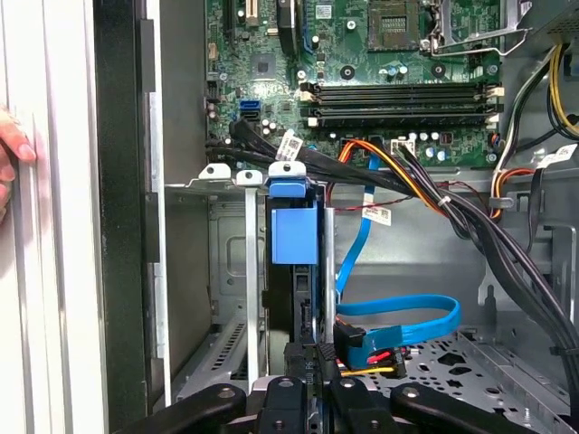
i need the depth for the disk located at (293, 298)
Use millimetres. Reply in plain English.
The disk located at (293, 298) appears at a camera distance of 176 millimetres.
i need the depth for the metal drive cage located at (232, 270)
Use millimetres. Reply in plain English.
The metal drive cage located at (232, 270) appears at a camera distance of 328 millimetres.
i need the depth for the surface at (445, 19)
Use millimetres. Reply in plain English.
The surface at (445, 19) appears at a camera distance of 289 millimetres.
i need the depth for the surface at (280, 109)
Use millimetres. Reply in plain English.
The surface at (280, 109) appears at a camera distance of 306 millimetres.
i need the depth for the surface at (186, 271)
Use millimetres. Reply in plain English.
The surface at (186, 271) appears at a camera distance of 255 millimetres.
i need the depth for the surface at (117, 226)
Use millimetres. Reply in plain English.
The surface at (117, 226) appears at a camera distance of 157 millimetres.
